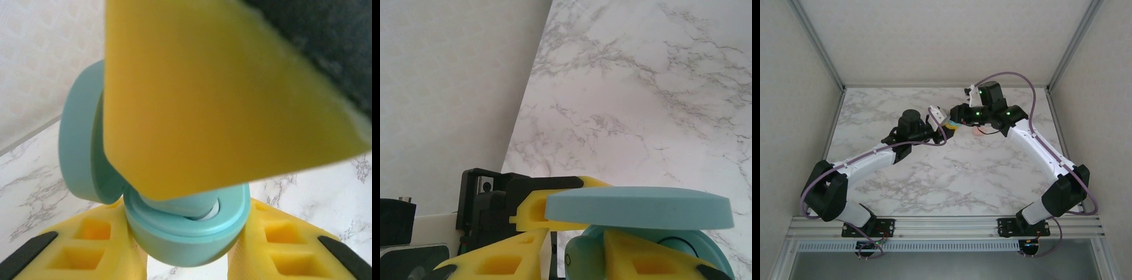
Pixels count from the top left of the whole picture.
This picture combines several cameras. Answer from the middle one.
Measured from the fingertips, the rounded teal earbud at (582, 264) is 1.1cm away.
